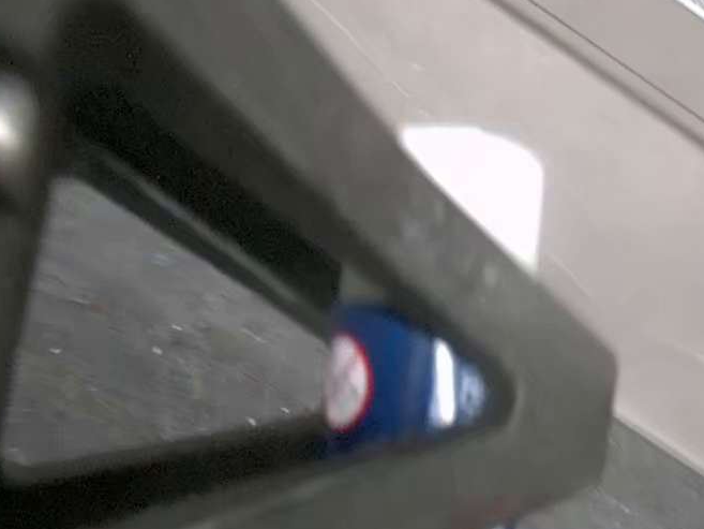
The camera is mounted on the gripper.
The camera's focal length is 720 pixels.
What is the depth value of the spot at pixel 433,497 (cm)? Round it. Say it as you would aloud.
Seven centimetres

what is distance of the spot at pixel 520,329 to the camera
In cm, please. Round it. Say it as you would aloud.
Seven centimetres

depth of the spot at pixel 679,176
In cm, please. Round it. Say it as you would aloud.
Fifty-five centimetres

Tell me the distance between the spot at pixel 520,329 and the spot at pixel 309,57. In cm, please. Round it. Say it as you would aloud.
Three centimetres

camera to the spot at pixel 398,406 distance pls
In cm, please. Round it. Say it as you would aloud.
Seven centimetres

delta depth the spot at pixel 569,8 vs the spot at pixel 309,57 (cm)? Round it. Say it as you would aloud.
Forty-eight centimetres

